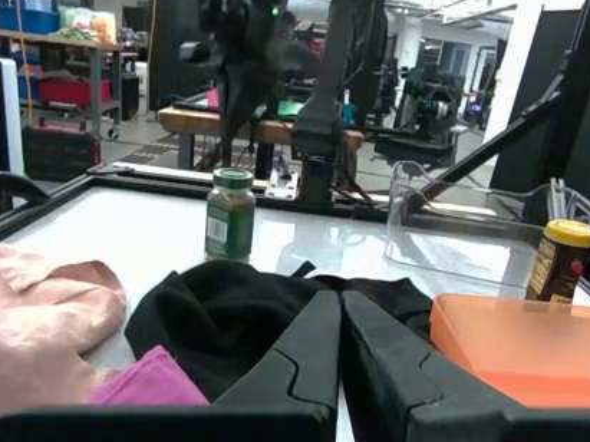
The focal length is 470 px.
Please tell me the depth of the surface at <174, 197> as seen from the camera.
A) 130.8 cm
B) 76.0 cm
B
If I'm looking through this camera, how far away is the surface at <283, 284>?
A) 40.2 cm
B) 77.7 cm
A
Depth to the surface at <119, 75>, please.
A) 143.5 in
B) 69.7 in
A
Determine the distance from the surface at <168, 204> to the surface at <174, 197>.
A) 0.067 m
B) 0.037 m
B
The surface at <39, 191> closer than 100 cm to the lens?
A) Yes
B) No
A
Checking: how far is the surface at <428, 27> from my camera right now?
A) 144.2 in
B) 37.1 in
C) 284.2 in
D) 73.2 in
A
